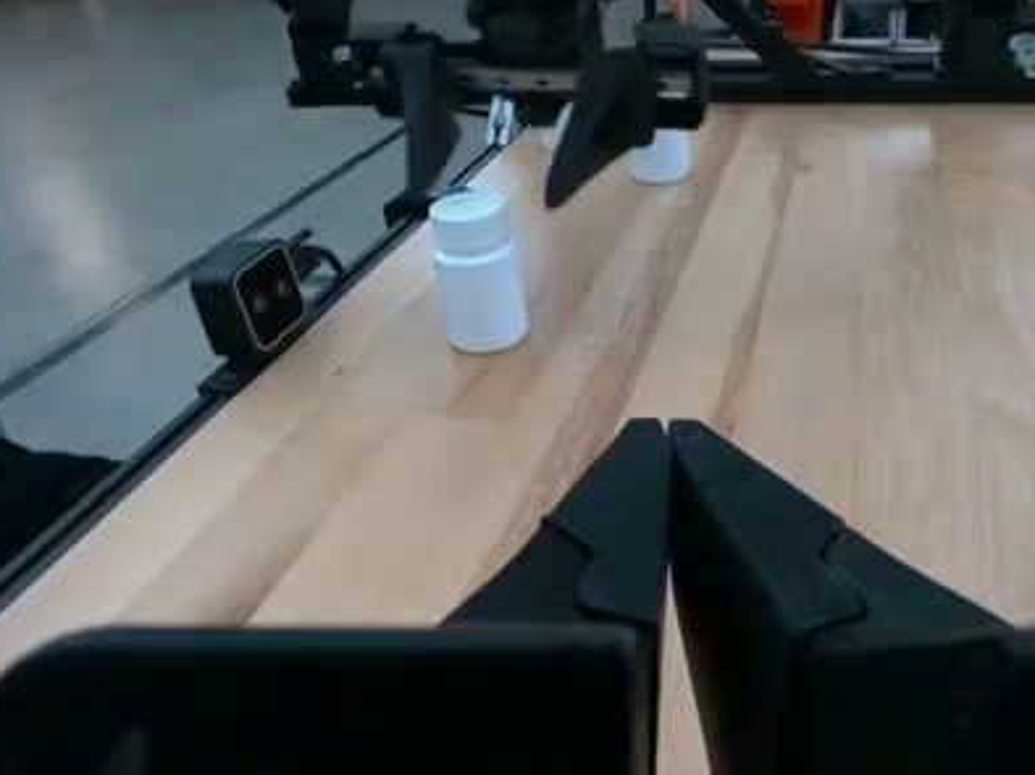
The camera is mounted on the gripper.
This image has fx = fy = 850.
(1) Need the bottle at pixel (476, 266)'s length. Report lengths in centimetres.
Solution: 8cm
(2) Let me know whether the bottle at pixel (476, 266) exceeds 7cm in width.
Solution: No
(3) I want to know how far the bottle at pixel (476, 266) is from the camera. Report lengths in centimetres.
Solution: 39cm
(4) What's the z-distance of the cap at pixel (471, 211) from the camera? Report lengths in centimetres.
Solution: 39cm
